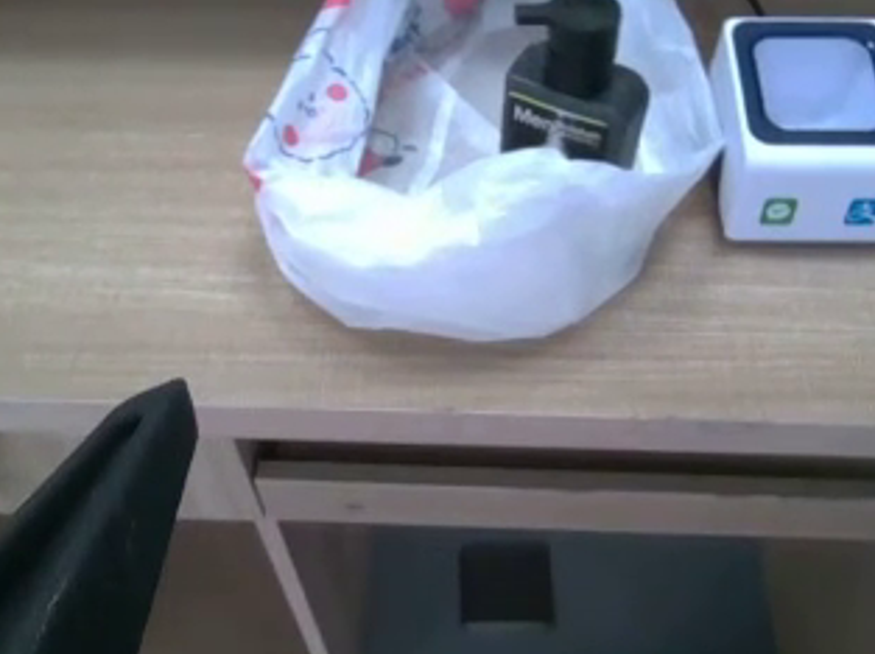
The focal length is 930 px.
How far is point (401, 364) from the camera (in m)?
0.461
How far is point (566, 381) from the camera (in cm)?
45.7
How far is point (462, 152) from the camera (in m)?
0.542
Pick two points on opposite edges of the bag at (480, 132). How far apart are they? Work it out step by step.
Real size ≈ 24.5 cm
Opposite edges: (258, 132), (719, 132)
Apparent size = 719 − 258 = 461 px
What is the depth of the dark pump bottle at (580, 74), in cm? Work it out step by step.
Real size ≈ 6.1 cm
Opposite edges: (514, 66), (644, 82)
Apparent size = √((644 − 514)² + (82 − 66)²) = 131 px
Depth = focal length × real size / apparent size = 930 × 6.1 / 131 = 43.3 cm
